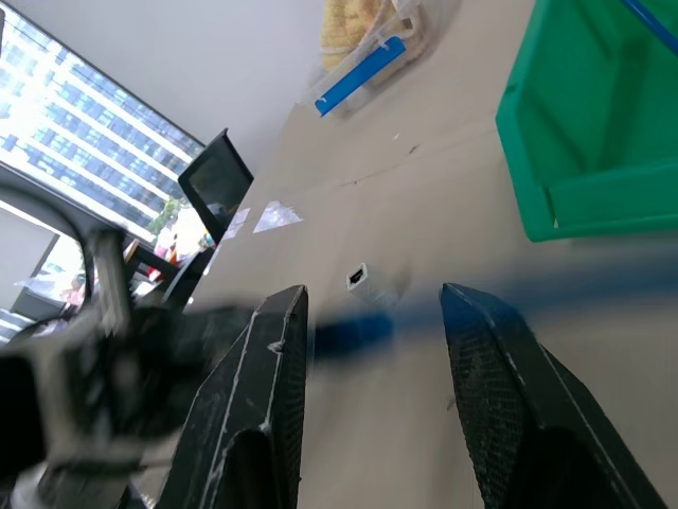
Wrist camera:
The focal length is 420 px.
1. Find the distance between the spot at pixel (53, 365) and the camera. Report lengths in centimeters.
15.2 cm
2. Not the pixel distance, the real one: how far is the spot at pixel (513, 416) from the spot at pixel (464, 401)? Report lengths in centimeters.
2.1 cm
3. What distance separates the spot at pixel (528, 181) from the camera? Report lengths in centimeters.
19.0 cm
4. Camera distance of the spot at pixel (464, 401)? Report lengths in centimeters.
8.4 cm
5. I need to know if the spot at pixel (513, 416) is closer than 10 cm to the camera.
yes
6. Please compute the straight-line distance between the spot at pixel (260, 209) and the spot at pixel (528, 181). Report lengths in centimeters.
52.3 cm
